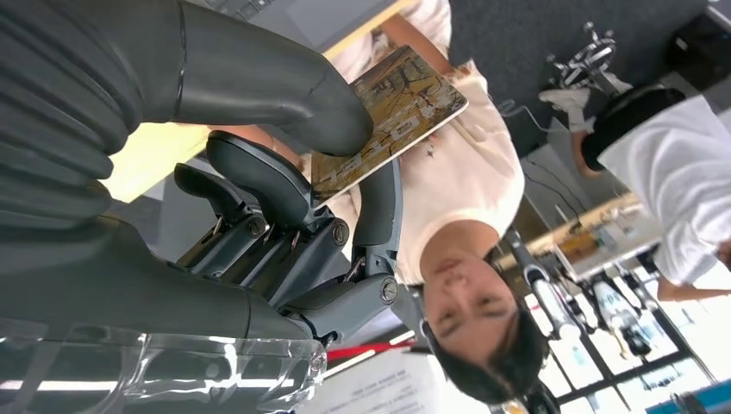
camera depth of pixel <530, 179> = 261.8cm
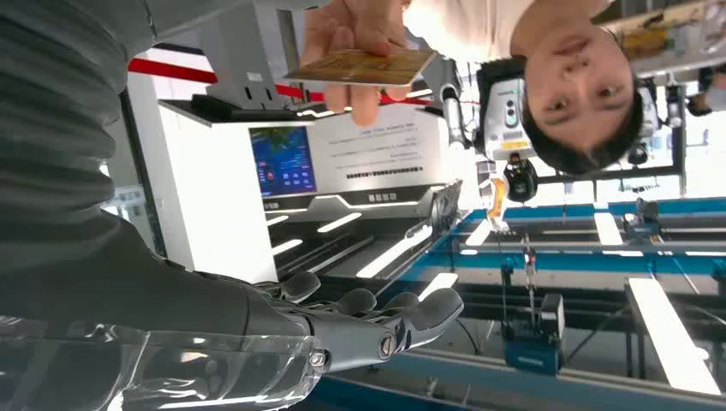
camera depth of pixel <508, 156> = 179.0cm
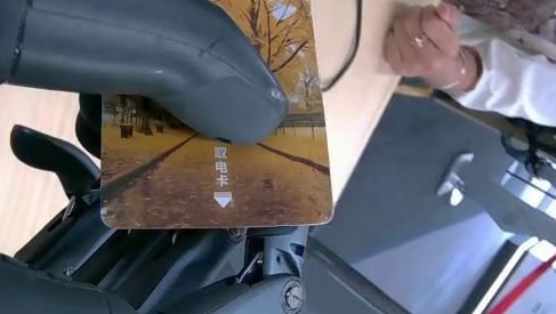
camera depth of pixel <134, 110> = 11.3cm
